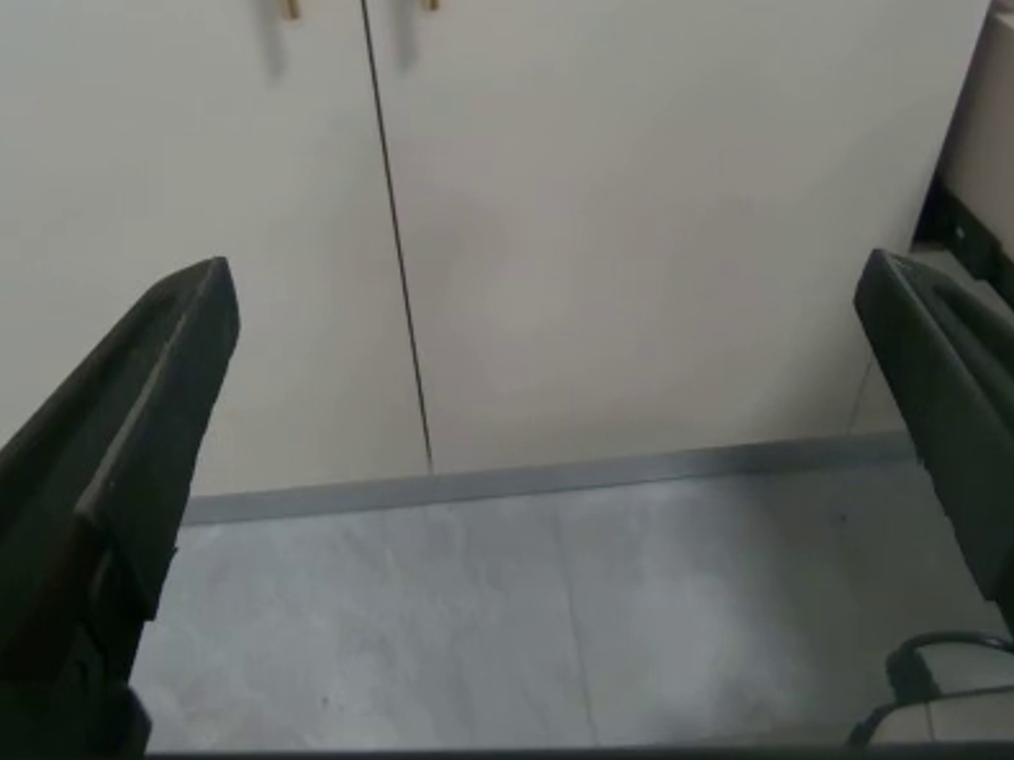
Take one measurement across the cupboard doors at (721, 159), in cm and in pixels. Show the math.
True size ≈ 40.0 cm
Edge pixels: (388, 159), (935, 159)
Size in the image = 935 − 388 = 547 px
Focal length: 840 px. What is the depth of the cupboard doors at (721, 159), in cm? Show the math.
Distance from the camera = focal length × true size ÷ size in the image = 840 × 40.0 ÷ 547 = 61.4 cm
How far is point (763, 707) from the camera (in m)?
0.717
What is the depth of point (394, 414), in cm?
73.6
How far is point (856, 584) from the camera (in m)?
0.800
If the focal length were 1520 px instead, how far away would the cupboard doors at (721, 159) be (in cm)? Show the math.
Distance from the camera = focal length × true size ÷ size in the image = 1520 × 40.0 ÷ 547 = 111.2 cm
